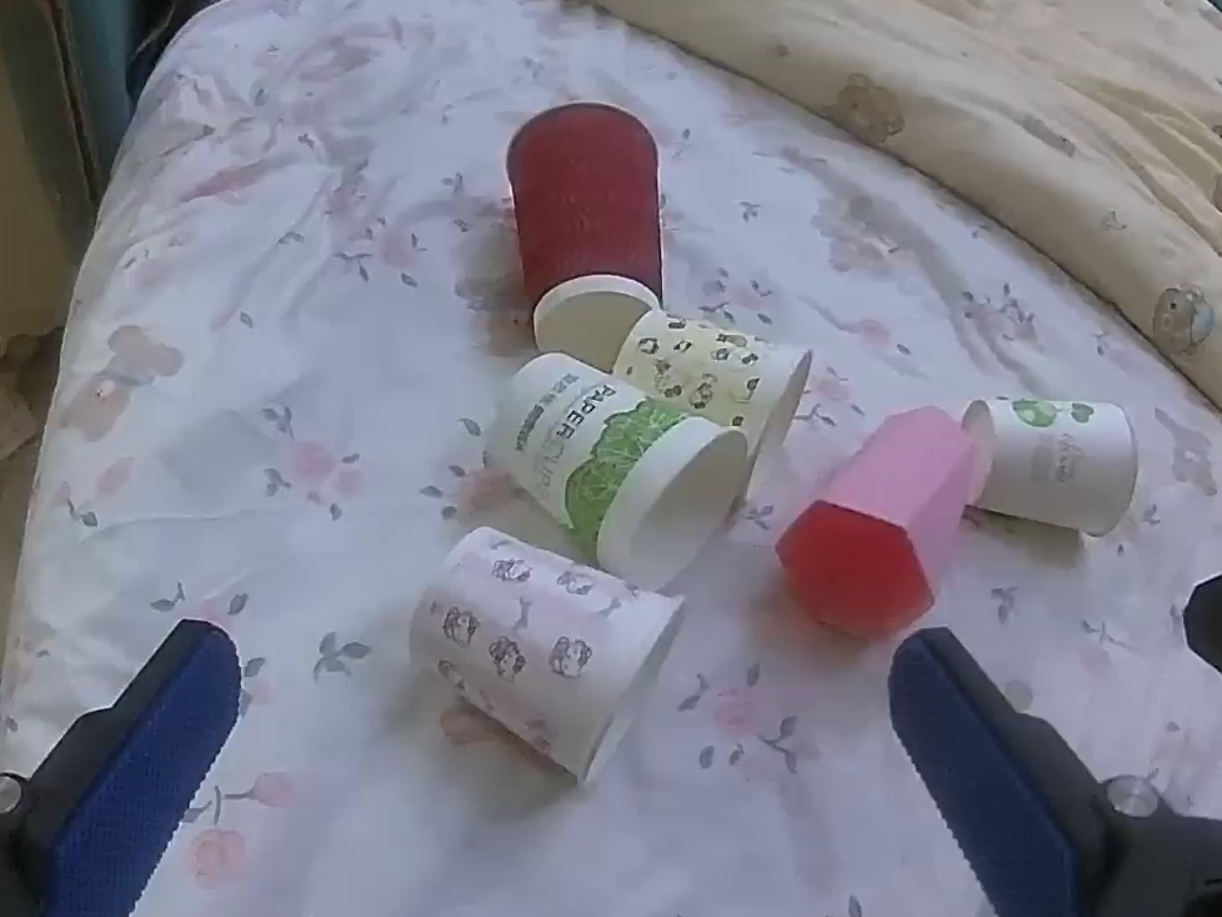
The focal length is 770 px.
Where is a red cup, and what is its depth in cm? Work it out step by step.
Position in the image: (584, 214)
Edge pixels: (512, 206), (658, 196)
Size in the image = √((658 − 512)² + (206 − 196)²) = 146 px
True size ≈ 7.5 cm
Depth = focal length × true size ÷ size in the image = 770 × 7.5 ÷ 146 = 39.6 cm
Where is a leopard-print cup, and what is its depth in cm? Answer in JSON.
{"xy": [712, 379], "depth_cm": 30.4}
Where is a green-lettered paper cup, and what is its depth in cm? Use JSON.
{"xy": [621, 466], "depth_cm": 26.1}
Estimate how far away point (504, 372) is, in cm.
36.3
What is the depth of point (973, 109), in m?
0.489
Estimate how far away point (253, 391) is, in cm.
31.3
